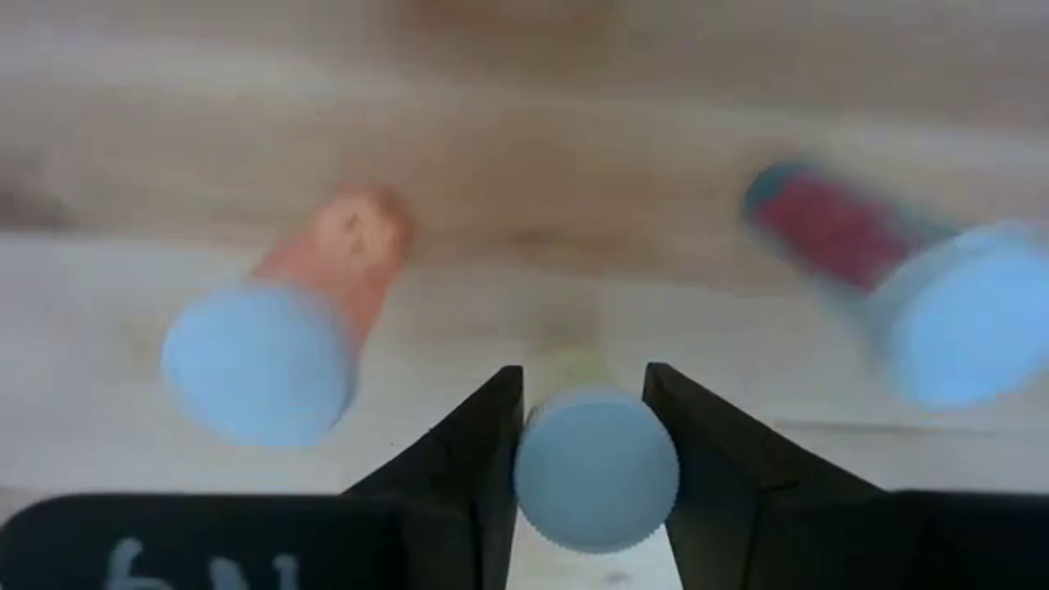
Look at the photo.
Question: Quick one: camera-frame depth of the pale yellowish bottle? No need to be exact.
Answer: Around 8cm.

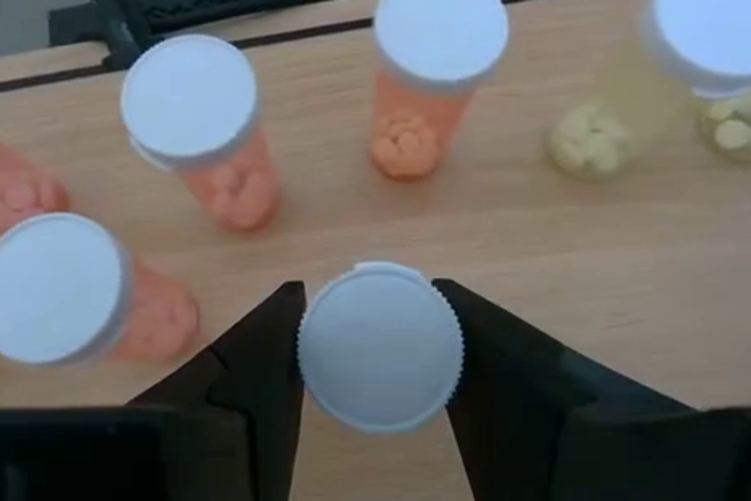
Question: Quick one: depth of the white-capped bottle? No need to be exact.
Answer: Around 9cm.

